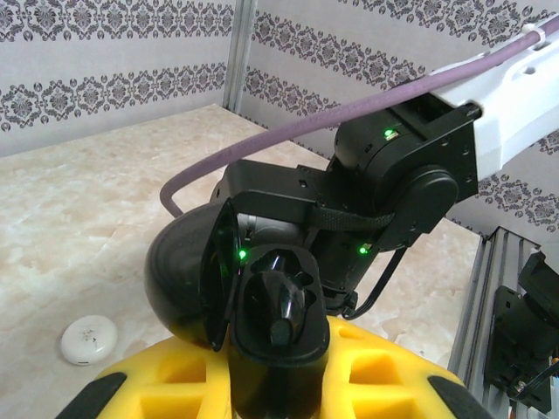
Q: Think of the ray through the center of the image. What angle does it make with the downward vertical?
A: 55°
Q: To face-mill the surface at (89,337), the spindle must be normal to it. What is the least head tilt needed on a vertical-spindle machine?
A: 2°
